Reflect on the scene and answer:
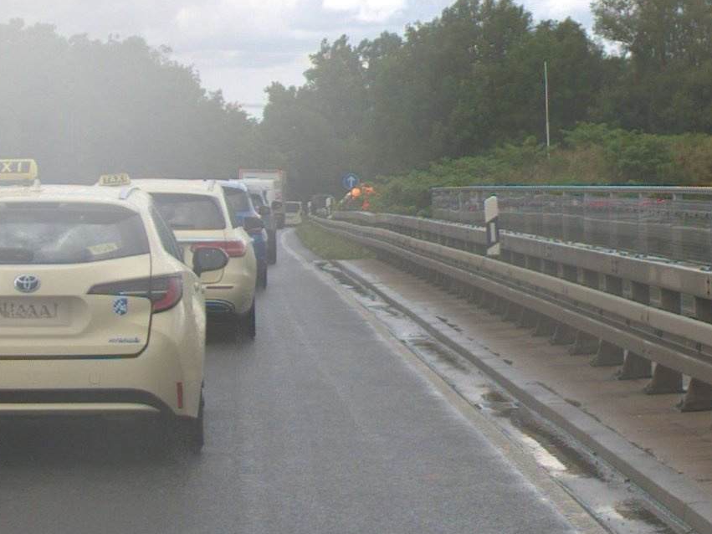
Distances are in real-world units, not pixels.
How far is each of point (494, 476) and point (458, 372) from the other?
7561 mm

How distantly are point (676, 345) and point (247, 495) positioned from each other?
13.6 ft

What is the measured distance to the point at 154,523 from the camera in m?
12.4

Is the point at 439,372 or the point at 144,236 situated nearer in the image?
the point at 144,236

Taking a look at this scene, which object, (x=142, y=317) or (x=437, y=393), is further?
(x=437, y=393)

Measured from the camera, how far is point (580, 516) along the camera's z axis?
499 inches

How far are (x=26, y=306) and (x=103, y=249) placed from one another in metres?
0.55

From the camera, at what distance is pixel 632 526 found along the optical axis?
12624 mm

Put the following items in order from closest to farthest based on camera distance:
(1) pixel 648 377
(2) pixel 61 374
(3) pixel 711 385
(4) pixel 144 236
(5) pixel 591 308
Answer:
1. (2) pixel 61 374
2. (4) pixel 144 236
3. (3) pixel 711 385
4. (1) pixel 648 377
5. (5) pixel 591 308

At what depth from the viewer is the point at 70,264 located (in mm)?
14232

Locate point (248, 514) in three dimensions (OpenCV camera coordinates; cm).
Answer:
(-48, 109, 1279)

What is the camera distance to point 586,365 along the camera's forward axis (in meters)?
21.1

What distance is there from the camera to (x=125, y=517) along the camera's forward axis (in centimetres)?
1265

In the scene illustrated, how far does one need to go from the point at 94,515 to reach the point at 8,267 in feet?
6.88

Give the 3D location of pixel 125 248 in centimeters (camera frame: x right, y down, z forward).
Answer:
(-121, -10, 1507)

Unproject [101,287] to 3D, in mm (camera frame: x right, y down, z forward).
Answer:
(-1263, 102, 14207)

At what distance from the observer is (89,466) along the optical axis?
14.6 metres

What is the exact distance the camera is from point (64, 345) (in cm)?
1415

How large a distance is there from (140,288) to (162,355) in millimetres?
352

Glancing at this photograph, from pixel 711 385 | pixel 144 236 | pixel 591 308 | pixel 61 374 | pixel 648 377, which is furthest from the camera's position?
pixel 591 308

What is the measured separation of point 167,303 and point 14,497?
1.28 m

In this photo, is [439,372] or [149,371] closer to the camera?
[149,371]

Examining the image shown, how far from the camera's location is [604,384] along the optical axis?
19.4m
